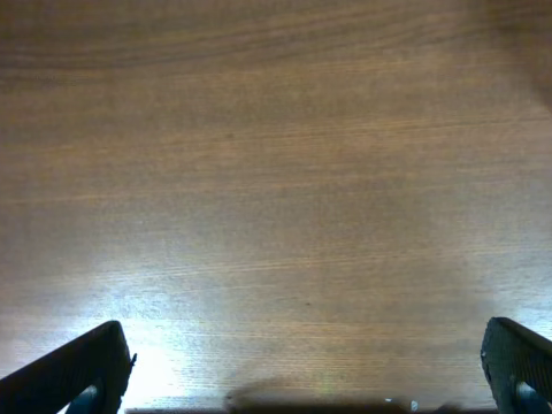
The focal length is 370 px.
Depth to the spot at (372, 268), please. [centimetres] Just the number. 31.2
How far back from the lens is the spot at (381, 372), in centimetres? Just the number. 32.5
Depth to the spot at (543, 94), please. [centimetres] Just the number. 26.4
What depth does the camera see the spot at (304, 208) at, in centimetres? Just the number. 31.5
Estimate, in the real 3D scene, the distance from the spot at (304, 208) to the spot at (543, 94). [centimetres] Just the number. 20.5
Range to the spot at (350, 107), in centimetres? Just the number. 29.4
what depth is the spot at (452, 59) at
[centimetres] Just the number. 27.3
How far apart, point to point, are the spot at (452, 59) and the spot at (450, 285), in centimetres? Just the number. 18.2
